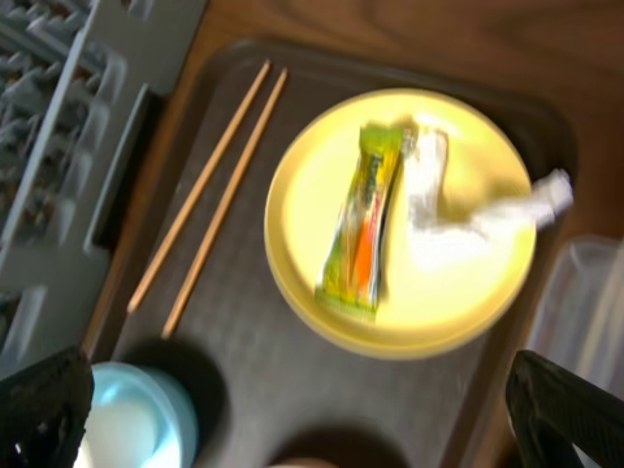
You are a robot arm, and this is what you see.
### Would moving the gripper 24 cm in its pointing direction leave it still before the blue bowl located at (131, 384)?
No.

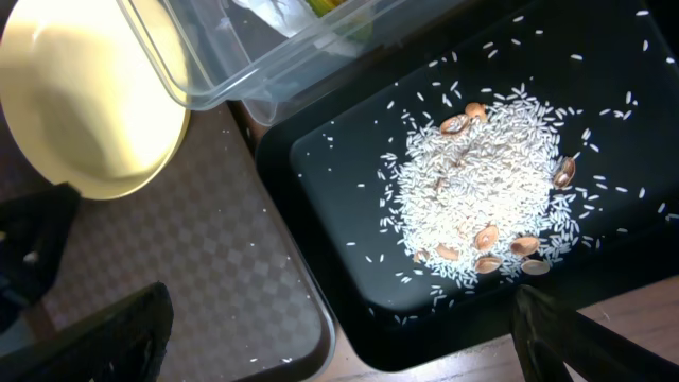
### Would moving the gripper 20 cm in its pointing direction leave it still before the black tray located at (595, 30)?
No.

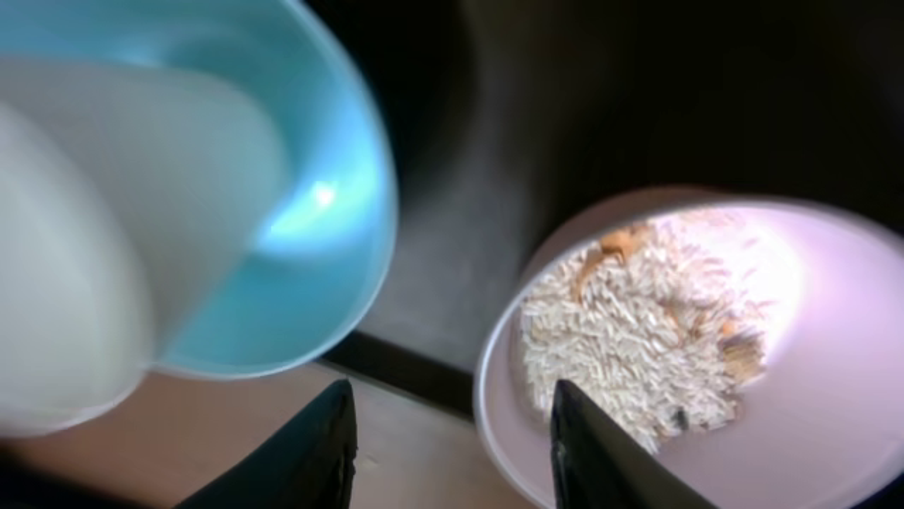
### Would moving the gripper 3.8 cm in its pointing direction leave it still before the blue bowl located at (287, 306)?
Yes.

